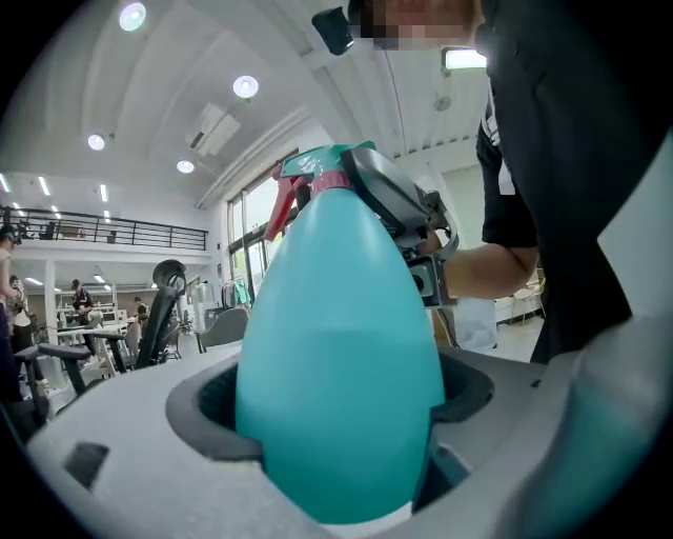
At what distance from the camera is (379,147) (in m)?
2.169

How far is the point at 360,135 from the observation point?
1.960 meters

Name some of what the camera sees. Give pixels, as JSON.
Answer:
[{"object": "spray bottle", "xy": [342, 347]}]

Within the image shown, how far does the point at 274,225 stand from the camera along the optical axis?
0.156 meters

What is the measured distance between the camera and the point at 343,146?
0.114m

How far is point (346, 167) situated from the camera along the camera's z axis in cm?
9.5

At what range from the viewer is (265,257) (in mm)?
3521

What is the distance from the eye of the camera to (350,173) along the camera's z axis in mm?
94
